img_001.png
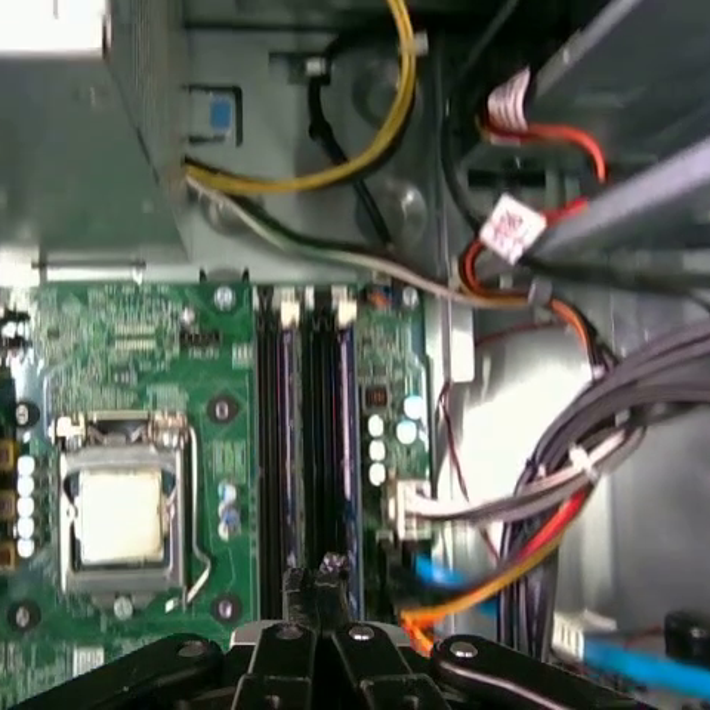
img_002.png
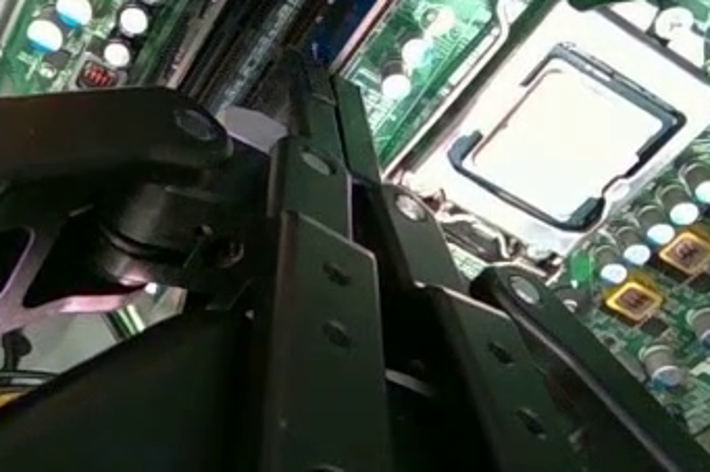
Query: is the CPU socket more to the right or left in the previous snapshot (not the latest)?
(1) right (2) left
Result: 2
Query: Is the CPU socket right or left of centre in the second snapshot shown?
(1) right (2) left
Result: 1
